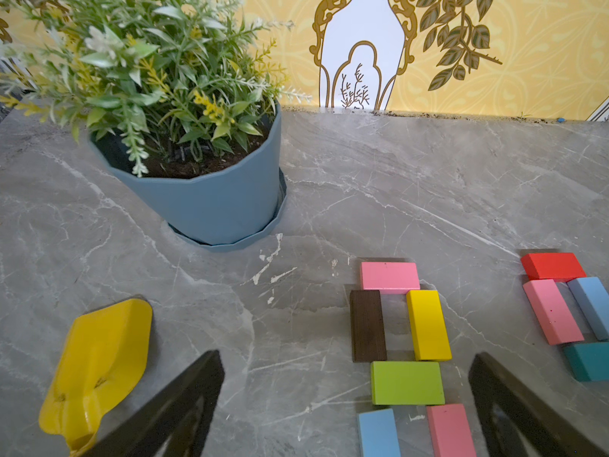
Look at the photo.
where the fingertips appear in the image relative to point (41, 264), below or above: below
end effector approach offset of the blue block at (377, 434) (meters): 0.04
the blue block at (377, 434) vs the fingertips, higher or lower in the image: lower
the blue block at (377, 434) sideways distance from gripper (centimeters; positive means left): -3
